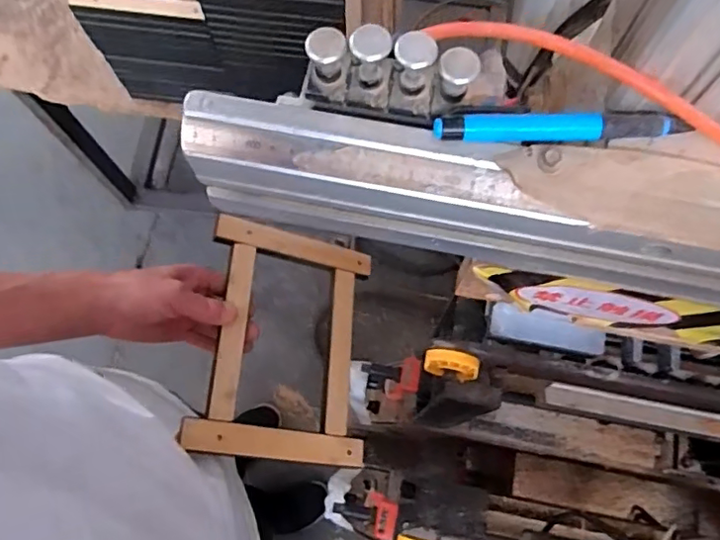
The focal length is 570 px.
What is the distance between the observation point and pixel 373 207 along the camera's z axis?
1.005 ft

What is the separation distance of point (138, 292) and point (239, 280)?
0.345 ft

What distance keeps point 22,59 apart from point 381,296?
98.8 centimetres

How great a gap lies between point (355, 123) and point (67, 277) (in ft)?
1.159

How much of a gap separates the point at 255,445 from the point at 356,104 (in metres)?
0.361

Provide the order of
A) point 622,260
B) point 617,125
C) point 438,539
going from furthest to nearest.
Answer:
1. point 438,539
2. point 622,260
3. point 617,125

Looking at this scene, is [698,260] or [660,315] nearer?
[698,260]

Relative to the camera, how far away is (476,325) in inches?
23.60

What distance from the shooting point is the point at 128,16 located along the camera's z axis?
77.8 centimetres

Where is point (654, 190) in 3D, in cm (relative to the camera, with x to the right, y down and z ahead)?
(13.9, -3.8, 26.9)

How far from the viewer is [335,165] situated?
28.5 centimetres

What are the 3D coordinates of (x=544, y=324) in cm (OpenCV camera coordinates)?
(16.5, 4.9, 50.8)

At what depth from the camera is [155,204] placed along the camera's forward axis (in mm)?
1572

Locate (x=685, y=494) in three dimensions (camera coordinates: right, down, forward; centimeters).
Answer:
(80.7, 55.4, 140.6)

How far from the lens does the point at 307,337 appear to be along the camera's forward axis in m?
1.574

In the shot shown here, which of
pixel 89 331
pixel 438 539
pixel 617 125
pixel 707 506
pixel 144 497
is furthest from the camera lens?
pixel 707 506

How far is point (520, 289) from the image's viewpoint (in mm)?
383

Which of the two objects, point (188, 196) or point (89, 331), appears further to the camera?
point (188, 196)

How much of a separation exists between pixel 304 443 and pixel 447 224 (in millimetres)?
329

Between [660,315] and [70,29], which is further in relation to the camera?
[70,29]

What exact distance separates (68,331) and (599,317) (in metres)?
0.445

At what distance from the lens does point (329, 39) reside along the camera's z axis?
267 mm

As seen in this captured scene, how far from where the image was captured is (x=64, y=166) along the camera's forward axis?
2.144 meters
